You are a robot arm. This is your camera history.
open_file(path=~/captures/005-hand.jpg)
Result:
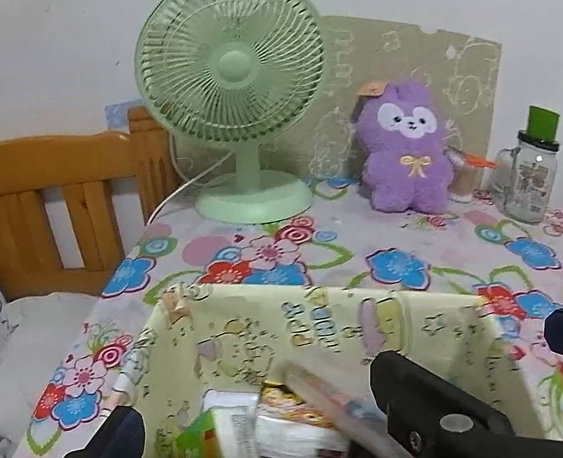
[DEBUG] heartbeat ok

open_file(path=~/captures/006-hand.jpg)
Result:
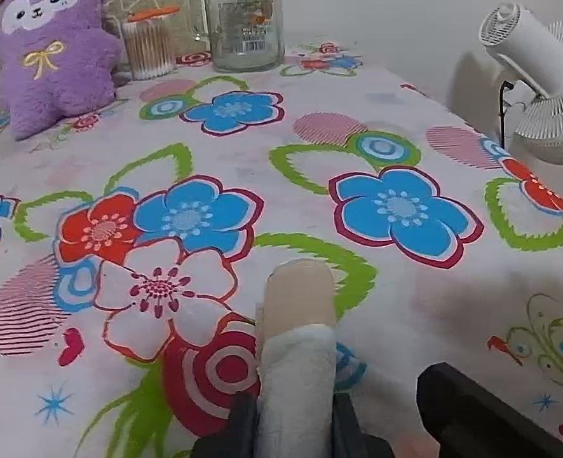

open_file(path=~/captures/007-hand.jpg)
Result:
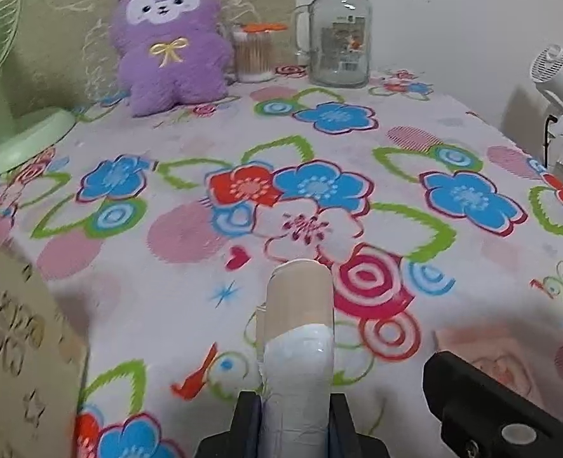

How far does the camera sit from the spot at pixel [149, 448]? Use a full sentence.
The spot at pixel [149, 448] appears at a camera distance of 13.4 centimeters.
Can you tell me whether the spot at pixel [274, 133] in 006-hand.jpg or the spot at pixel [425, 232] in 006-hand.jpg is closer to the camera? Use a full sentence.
Checking the spot at pixel [274, 133] in 006-hand.jpg against the spot at pixel [425, 232] in 006-hand.jpg, the one with less depth is the spot at pixel [425, 232] in 006-hand.jpg.
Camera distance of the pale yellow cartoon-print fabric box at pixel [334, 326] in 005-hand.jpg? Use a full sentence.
Relative to the camera, the pale yellow cartoon-print fabric box at pixel [334, 326] in 005-hand.jpg sits at a depth of 22.3 centimeters.
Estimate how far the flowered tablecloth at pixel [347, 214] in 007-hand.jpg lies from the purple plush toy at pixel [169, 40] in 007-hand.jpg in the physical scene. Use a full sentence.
The Euclidean distance from the purple plush toy at pixel [169, 40] in 007-hand.jpg to the flowered tablecloth at pixel [347, 214] in 007-hand.jpg measures 31.6 centimeters.
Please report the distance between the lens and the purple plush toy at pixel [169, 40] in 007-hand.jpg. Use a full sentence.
The purple plush toy at pixel [169, 40] in 007-hand.jpg sits 40.7 centimeters from the camera.
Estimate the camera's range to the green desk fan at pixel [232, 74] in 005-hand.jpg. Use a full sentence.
The green desk fan at pixel [232, 74] in 005-hand.jpg is at a depth of 39.2 centimeters.
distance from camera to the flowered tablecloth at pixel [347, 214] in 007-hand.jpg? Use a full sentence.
The range from the camera to the flowered tablecloth at pixel [347, 214] in 007-hand.jpg is 25.1 centimeters.
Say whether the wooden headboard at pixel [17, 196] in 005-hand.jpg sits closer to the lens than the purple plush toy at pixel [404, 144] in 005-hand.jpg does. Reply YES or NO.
NO
